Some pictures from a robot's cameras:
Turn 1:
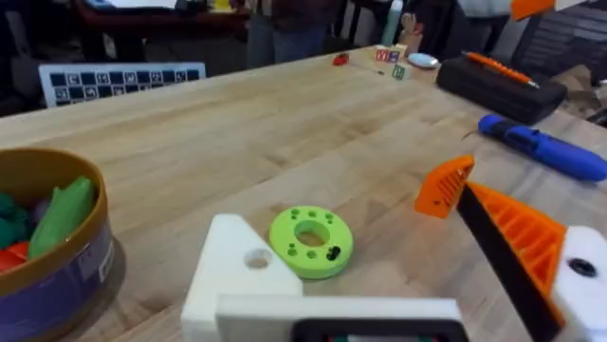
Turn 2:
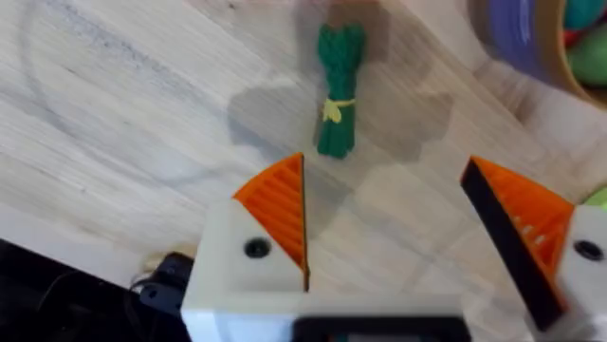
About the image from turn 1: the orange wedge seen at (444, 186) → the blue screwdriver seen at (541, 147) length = 0.294 m
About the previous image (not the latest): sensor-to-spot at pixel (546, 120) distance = 0.754 m
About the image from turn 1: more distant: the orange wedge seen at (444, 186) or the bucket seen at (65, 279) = the orange wedge
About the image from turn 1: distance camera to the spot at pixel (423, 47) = 1.681 m
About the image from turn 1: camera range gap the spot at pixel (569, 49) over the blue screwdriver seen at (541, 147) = 0.860 m
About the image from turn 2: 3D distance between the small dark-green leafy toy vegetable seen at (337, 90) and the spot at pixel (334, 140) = 0.040 m
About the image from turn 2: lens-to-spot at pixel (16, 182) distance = 0.287 m
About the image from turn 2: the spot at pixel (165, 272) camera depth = 0.322 m
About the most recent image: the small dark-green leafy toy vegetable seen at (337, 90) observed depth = 0.255 m
